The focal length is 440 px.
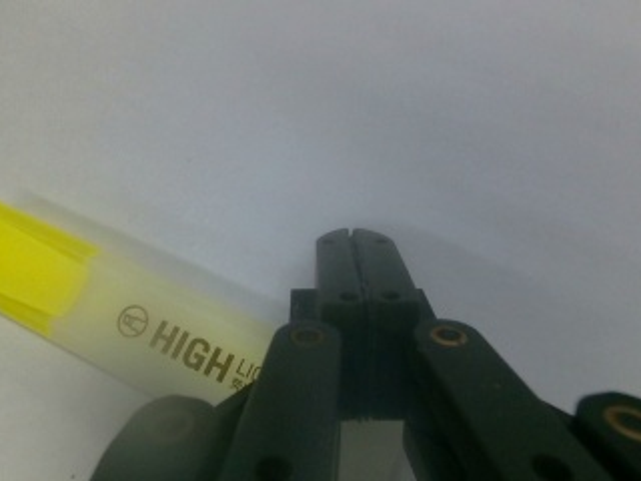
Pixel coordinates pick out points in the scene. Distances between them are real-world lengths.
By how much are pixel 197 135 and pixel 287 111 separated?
0.090ft

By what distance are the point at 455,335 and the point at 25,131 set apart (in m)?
0.13

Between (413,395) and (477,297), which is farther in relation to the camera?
(477,297)

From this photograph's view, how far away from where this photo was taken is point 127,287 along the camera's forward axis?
0.328 feet

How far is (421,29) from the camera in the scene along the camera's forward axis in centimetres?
13.7

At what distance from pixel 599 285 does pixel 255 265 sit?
0.09 m

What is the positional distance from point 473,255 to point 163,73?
107 mm

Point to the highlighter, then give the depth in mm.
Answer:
(103, 301), 99 mm

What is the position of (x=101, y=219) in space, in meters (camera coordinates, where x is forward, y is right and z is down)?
(0.119, -0.061, -0.006)

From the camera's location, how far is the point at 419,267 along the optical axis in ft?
0.37

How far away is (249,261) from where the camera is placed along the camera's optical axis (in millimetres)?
114

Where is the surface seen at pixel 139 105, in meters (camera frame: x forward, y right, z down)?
(0.130, -0.055, -0.041)

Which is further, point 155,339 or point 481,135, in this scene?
point 481,135

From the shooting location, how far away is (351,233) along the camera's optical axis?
0.381 ft

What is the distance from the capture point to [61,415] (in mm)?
103

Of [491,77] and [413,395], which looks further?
[491,77]

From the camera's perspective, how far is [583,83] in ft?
0.42

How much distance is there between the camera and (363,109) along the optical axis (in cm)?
12.8
